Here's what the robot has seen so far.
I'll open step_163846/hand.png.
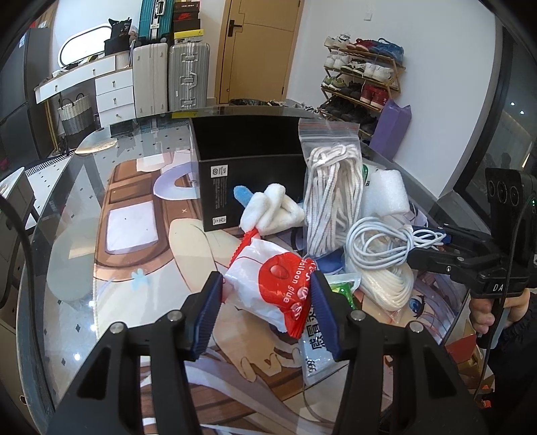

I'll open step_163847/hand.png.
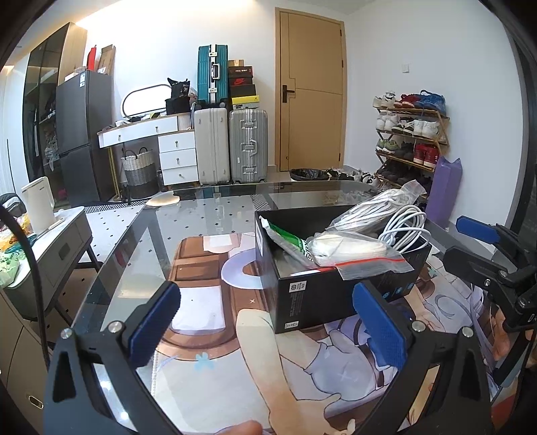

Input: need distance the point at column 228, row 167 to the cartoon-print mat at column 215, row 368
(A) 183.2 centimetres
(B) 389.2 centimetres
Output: (A)
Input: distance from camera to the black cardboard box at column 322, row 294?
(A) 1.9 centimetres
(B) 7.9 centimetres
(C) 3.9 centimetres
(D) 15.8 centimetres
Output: (D)
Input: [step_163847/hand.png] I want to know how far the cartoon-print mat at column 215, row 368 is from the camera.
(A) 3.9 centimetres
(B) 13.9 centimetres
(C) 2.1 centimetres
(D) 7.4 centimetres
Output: (B)
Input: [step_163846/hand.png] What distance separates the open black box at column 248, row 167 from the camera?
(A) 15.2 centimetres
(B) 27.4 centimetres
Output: (A)
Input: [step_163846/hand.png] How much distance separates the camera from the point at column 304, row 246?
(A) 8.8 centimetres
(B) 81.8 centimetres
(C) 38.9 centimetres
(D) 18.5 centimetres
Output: (D)
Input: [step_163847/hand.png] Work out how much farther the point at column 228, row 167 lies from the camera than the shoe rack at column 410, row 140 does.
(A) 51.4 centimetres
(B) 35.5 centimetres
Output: (A)
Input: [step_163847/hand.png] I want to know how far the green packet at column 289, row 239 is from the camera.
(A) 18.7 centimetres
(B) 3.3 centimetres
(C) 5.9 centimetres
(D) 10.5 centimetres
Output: (A)
